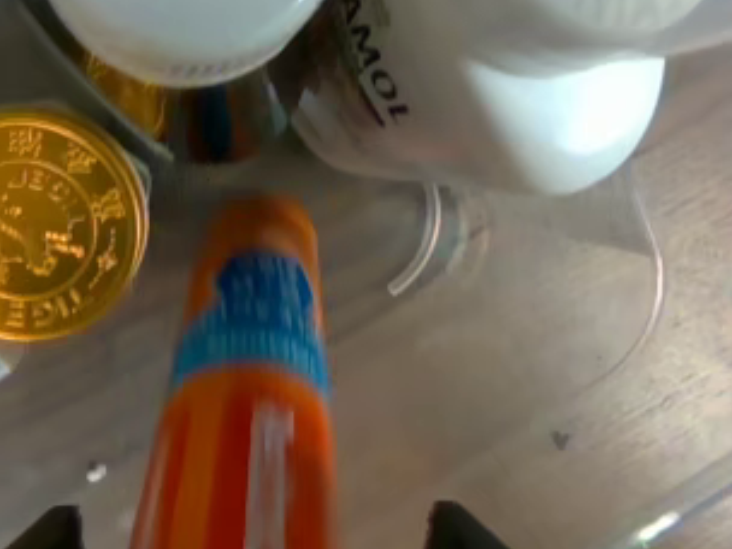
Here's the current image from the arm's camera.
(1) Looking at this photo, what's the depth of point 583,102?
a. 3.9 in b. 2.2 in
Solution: a. 3.9 in
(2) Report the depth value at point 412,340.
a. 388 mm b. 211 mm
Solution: b. 211 mm
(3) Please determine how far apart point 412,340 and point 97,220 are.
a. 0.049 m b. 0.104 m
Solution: b. 0.104 m
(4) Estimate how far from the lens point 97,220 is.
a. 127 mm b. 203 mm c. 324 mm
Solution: a. 127 mm
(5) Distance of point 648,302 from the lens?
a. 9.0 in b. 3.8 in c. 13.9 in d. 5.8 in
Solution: a. 9.0 in
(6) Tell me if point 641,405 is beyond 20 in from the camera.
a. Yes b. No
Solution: b. No
